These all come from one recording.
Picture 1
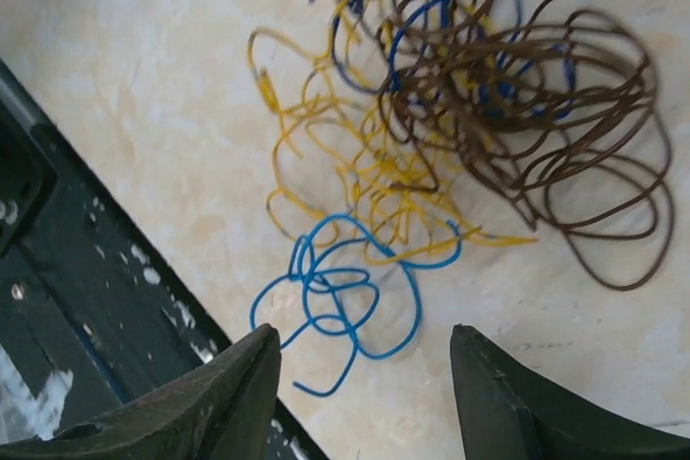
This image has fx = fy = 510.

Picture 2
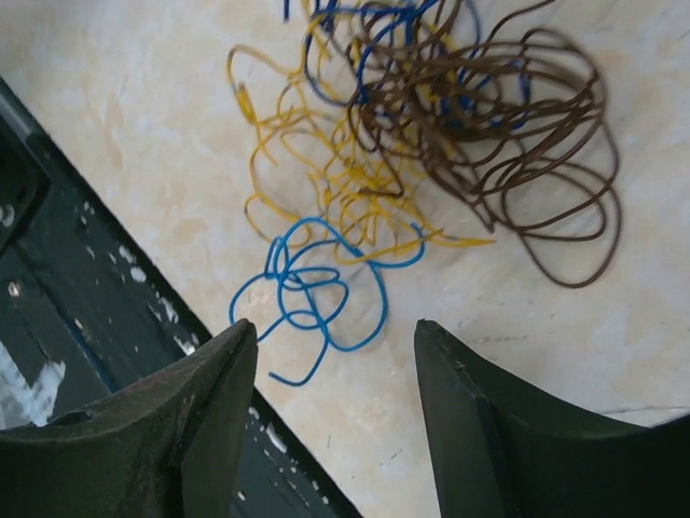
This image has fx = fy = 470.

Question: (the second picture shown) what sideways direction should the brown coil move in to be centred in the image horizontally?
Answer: left

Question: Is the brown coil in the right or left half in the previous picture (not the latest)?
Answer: right

